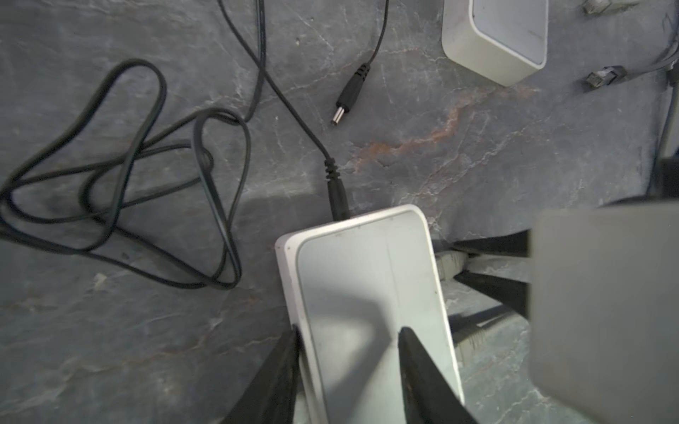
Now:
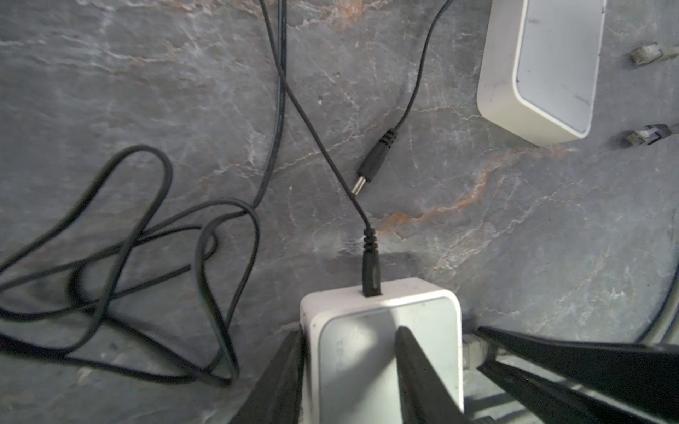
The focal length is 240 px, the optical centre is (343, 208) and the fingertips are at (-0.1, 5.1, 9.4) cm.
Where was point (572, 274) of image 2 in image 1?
[548, 203]
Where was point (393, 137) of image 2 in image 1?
[367, 70]
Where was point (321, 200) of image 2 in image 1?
[305, 130]
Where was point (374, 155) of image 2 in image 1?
[351, 86]
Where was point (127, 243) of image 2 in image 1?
[130, 153]
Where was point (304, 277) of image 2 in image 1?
[295, 198]
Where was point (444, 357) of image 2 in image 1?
[419, 266]
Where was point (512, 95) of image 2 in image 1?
[470, 29]
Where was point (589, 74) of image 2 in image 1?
[540, 13]
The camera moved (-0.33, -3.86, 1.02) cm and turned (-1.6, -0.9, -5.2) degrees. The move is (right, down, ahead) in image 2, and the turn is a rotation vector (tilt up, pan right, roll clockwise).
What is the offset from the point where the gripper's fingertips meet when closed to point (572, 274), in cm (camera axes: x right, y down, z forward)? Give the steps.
Same point in image 1: (548, 203)
Lens distortion: small, but non-square pixels can throw off triangulation
Estimated depth ≈ 17.3 cm
Right of the camera ≈ 16.5 cm
Down from the camera ≈ 4.4 cm
Offset = (right, down, depth) - fingertips = (16.5, 4.4, 17.3) - (-0.1, 5.1, 9.4) = (16.6, -0.7, 7.9) cm
Between the fingers? no
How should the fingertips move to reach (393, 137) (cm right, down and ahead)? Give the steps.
Same point in image 1: (367, 70)
Lens distortion: small
Without the rotation = (367, 70) rotated by (1.6, 0.9, 5.2) degrees = (384, 64)
Parallax in y = 64 - 137 = -73 px
Pixels from centre = 64 - 208 = -144 px
Depth = (focal length × move down - pixels from centre × move ahead) / parallax = (240 × (-3.86) - (-144) × 1.02) / (-73) = (-926.4 - (-146.88)) / (-73) = -779.52 / (-73) = 10.7 cm
Right of the camera ≈ 2.2 cm
Down from the camera ≈ -3.0 cm
Offset = (right, down, depth) - fingertips = (2.2, -3.0, 10.7) - (-0.1, 5.1, 9.4) = (2.3, -8.1, 1.3) cm
Between the fingers? no
